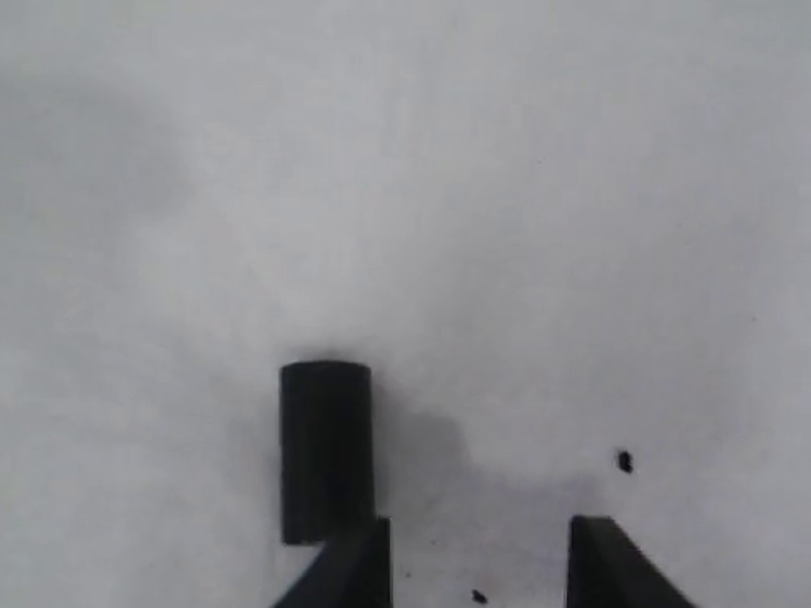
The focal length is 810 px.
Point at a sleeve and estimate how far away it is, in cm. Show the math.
Pixel: (325, 451)
Opposite edges: (281, 453), (373, 452)
Size in pixels = sqrt((373 - 281)**2 + (453 - 452)**2) = 92 px
True size ~ 1.7 cm
Depth = focal length * true size / size in pixels = 810 * 1.7 / 92 = 15.0 cm
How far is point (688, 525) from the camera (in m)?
0.170
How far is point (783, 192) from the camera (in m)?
0.187
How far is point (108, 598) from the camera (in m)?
0.153
